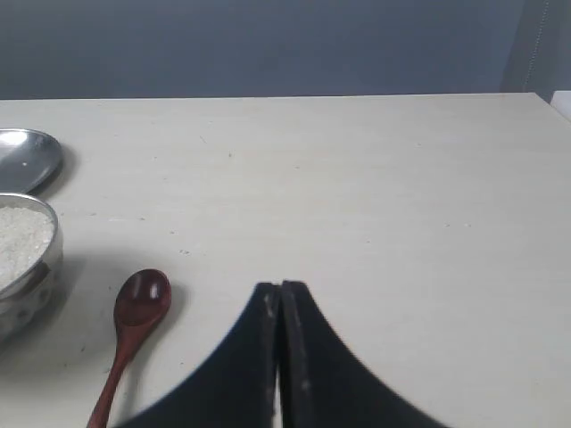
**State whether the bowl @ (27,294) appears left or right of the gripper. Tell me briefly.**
Compared with the jaws, the bowl @ (27,294) is off to the left.

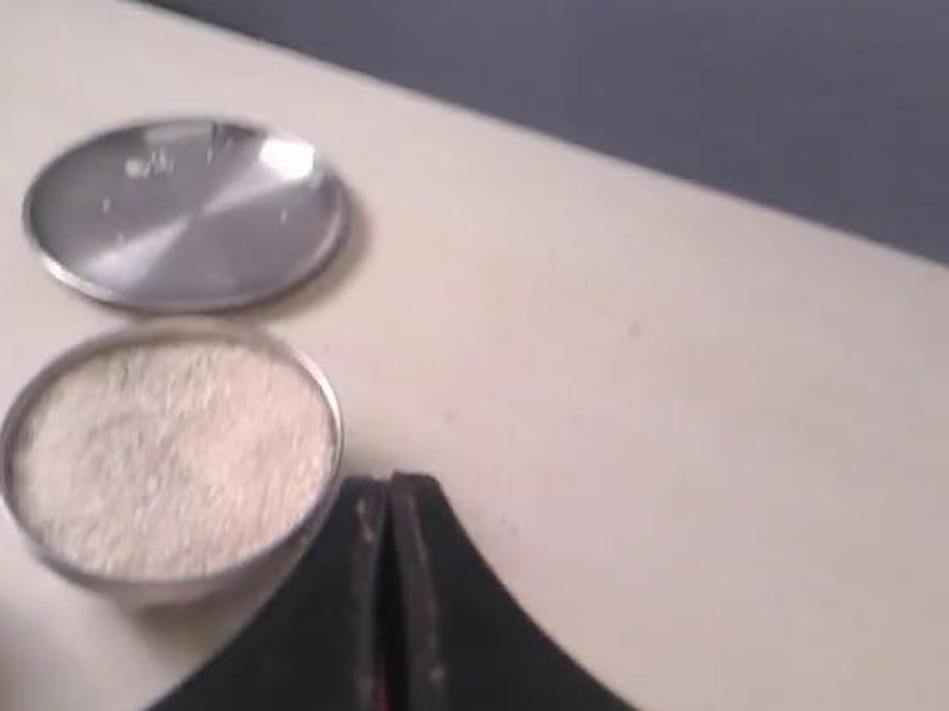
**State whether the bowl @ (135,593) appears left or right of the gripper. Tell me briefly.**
Compared with the jaws, the bowl @ (135,593) is off to the left.

